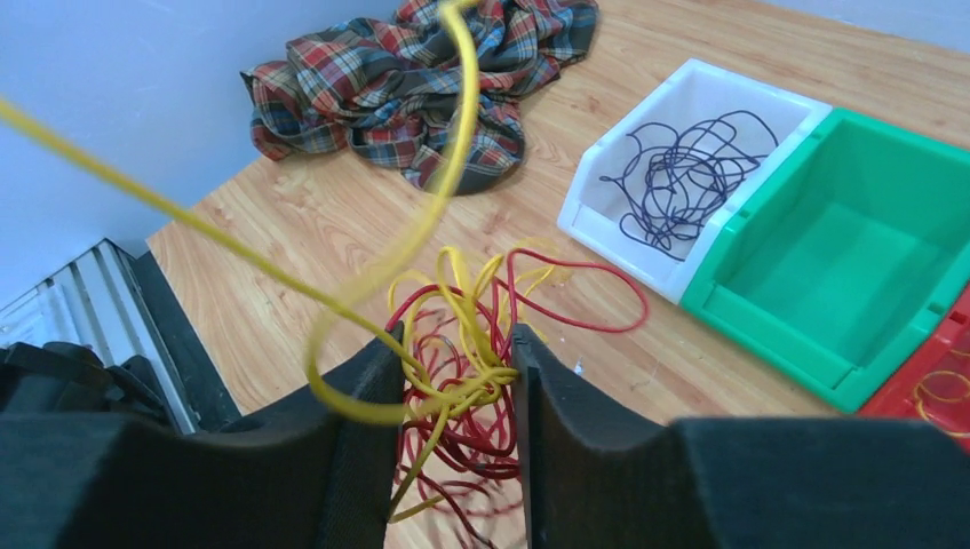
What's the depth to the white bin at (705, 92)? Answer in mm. 416 millimeters
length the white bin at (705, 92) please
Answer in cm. 18.8 centimeters
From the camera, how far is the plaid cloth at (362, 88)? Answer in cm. 53.4 centimeters
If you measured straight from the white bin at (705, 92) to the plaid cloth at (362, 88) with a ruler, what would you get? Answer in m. 0.345 meters
